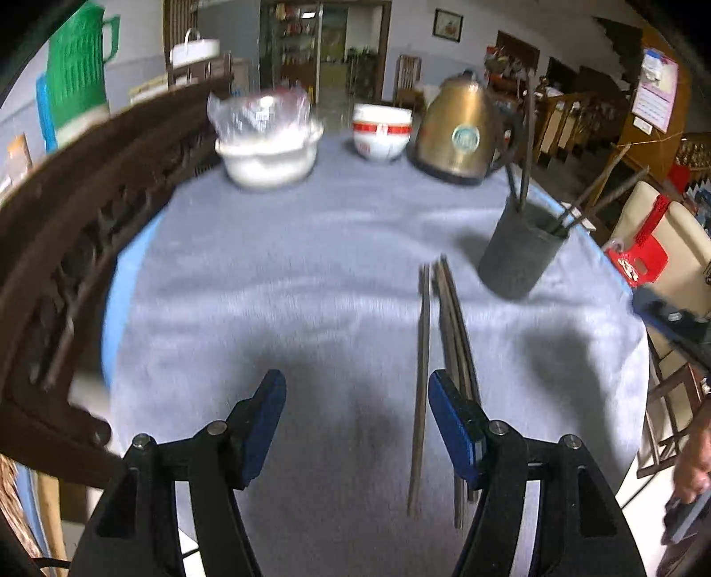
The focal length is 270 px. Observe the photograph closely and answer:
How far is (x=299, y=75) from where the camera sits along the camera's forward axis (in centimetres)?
310.7

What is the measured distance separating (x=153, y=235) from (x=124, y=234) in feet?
0.203

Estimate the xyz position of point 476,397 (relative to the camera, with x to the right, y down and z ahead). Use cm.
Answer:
(10.8, 8.2, 21.4)

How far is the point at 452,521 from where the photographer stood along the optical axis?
0.152 meters

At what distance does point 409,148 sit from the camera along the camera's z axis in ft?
1.858

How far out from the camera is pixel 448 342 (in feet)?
0.811

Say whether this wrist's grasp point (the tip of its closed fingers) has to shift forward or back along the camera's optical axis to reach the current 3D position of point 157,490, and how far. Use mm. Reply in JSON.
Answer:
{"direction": "back", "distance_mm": 83}

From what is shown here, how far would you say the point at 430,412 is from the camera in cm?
20.9

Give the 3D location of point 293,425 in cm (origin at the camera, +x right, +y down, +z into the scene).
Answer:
(-4.8, 9.5, 19.7)

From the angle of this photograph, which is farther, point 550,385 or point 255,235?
point 255,235

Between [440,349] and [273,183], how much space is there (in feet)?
1.161

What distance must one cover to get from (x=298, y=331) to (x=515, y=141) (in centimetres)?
55.7

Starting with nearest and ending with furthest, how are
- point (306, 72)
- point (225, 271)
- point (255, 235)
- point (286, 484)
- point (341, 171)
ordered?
point (286, 484) < point (225, 271) < point (255, 235) < point (341, 171) < point (306, 72)

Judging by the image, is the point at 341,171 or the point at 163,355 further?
the point at 341,171

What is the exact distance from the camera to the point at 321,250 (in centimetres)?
32.1

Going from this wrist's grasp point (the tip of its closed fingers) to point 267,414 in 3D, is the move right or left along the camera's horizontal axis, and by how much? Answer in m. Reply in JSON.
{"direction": "left", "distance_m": 0.031}

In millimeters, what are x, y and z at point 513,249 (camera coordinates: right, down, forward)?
(165, -57, 244)

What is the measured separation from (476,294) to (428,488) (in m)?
0.215

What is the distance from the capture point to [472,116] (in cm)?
36.9

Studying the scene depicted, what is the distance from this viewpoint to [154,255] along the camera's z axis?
29.8cm

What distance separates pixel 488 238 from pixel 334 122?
3.242 metres

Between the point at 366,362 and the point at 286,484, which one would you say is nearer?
the point at 286,484

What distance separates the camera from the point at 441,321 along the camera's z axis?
0.266 meters

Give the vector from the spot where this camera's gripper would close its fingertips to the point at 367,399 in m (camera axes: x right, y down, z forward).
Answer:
(0.011, 0.043, 0.084)

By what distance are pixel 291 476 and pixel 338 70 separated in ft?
17.390

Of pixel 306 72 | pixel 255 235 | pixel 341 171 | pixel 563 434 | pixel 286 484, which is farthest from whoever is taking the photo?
pixel 306 72

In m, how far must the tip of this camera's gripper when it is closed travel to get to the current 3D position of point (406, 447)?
0.107
